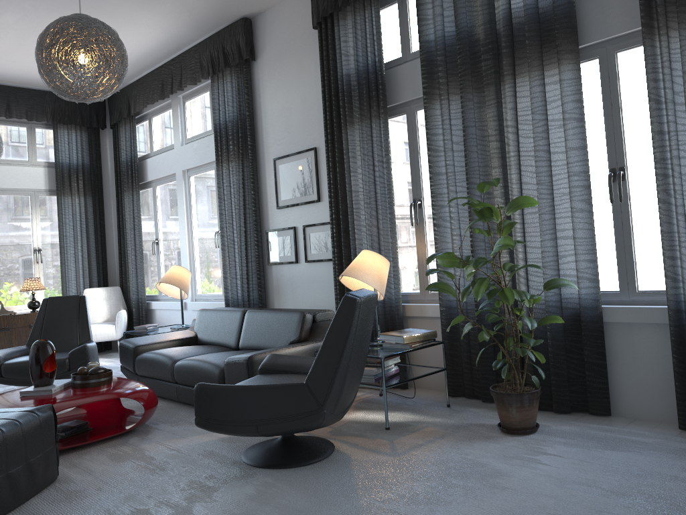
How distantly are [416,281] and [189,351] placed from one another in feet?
5.88

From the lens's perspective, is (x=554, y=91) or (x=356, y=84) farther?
(x=356, y=84)

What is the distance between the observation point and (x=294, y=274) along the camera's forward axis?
209 inches

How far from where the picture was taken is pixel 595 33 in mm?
3330

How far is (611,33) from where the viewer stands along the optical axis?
129 inches

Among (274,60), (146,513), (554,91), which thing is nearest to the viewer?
(146,513)

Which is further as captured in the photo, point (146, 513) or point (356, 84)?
point (356, 84)

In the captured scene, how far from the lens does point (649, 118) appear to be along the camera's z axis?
10.5ft

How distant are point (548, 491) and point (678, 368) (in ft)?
3.65

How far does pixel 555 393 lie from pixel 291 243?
2.66m

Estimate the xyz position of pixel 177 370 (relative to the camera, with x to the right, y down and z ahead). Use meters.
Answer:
(-1.17, 0.96, 4.19)

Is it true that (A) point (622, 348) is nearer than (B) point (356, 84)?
Yes

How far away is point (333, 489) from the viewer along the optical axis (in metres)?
2.53

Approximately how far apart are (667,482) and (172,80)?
231 inches

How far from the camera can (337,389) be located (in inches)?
108

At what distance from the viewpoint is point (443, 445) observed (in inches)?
118

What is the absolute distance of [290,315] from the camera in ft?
14.0

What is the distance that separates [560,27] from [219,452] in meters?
3.01

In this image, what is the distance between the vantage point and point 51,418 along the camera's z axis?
2880 mm

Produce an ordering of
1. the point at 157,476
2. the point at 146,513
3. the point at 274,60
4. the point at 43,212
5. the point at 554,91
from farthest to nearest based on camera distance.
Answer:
the point at 43,212, the point at 274,60, the point at 554,91, the point at 157,476, the point at 146,513

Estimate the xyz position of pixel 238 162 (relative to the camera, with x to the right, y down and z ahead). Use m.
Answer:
(-1.00, -0.68, 5.71)

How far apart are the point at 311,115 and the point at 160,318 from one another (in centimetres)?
348

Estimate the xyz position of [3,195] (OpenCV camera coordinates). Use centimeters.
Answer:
(-402, -45, 704)
